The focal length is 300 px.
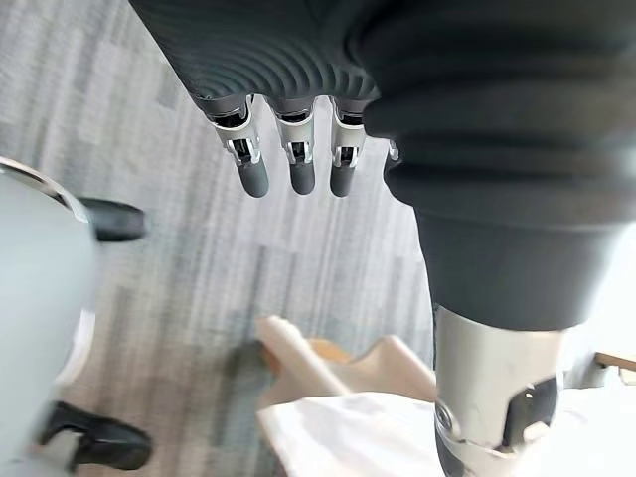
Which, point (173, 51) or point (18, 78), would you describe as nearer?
point (173, 51)

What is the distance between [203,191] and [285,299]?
0.272 metres

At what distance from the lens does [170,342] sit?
1.833 feet

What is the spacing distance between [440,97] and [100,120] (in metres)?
0.625

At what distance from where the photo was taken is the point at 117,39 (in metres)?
0.503

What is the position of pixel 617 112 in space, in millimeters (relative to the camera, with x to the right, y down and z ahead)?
(44, -20, 45)

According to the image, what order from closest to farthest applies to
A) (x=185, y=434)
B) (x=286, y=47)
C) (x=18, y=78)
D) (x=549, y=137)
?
(x=549, y=137)
(x=286, y=47)
(x=18, y=78)
(x=185, y=434)

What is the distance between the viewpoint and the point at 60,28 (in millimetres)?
472

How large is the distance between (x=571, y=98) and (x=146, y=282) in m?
0.618

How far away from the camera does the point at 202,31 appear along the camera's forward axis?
0.068 meters

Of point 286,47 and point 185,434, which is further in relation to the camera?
point 185,434

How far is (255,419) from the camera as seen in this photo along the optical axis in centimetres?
62.6

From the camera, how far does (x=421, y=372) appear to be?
42.4 centimetres

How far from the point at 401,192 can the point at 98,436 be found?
66.3cm

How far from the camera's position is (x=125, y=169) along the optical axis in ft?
1.699

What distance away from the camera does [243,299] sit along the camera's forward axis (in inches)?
23.93

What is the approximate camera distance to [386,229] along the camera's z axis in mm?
745

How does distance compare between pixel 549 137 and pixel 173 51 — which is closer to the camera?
pixel 549 137

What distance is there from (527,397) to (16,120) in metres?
0.692

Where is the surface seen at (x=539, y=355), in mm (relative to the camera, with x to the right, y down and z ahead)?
(46, 23, 65)

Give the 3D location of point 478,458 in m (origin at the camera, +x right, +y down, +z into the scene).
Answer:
(0.038, 0.053, 0.076)

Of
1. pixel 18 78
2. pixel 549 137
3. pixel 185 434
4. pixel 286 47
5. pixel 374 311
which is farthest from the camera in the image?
pixel 374 311

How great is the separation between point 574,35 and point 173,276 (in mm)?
610
